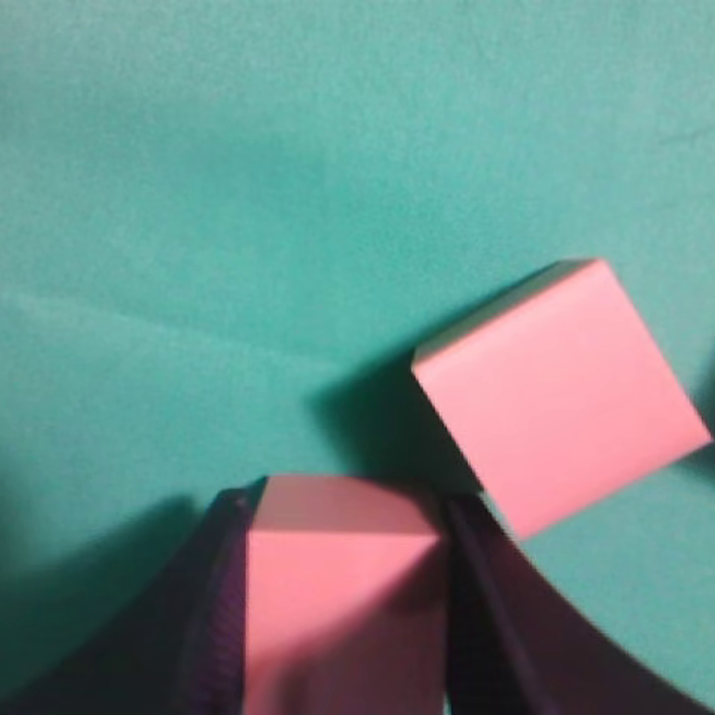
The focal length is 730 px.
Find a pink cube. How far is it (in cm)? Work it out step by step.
Pixel: (560, 401)
Edges: (463, 453), (653, 340)
Apparent size = √((653 − 463)² + (453 − 340)²) = 221 px
Actual size ≈ 3.1 cm
Distance = focal length × actual size ÷ apparent size = 730 × 3.1 ÷ 221 = 10.2 cm
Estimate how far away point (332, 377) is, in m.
0.14
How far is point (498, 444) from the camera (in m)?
0.11
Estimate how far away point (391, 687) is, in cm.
10.6
